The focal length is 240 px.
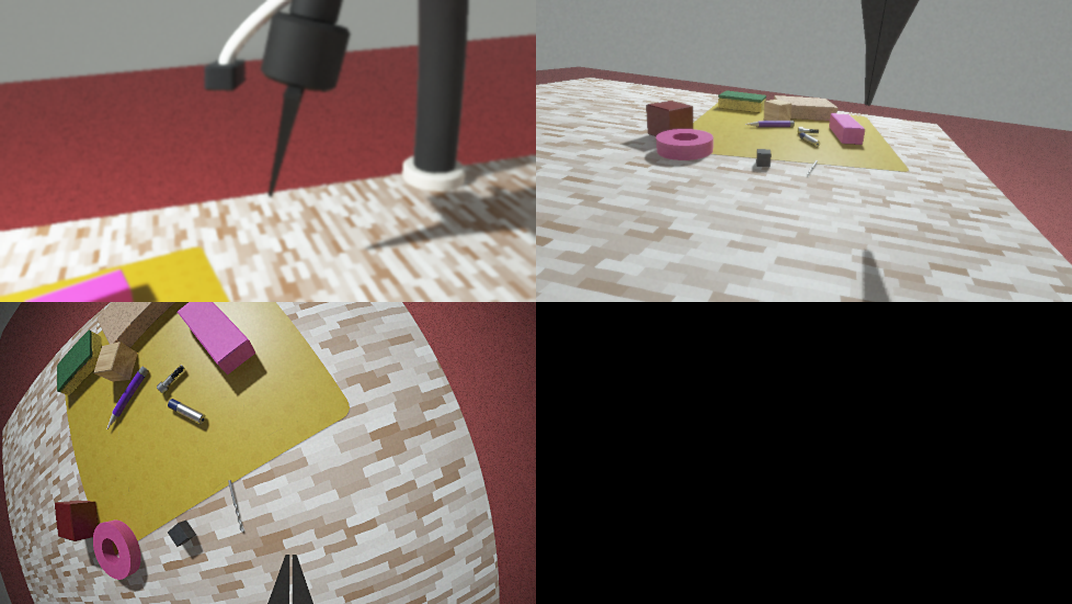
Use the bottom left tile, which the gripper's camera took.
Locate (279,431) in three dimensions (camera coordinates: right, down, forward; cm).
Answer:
(1.1, -2.0, 21.5)

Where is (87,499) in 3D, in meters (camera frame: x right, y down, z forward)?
(-0.247, 0.057, 0.262)

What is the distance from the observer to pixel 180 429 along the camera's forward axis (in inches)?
9.31

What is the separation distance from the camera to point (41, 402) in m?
0.317

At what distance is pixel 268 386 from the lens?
22.1 centimetres

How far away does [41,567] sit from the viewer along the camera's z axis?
293mm

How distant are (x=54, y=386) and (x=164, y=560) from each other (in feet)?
1.208

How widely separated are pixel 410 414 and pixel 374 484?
0.074m

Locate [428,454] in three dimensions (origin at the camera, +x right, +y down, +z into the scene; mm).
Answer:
(145, -1, 186)

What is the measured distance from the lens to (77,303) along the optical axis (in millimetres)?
1475

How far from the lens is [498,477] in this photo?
74.5 cm

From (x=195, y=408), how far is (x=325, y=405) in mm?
127

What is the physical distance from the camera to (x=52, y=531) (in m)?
0.283

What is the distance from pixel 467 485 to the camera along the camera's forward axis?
0.174m

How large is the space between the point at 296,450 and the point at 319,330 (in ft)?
0.402

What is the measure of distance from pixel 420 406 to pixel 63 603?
61.7 cm

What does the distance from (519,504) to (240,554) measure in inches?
53.18

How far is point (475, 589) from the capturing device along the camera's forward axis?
15.8cm
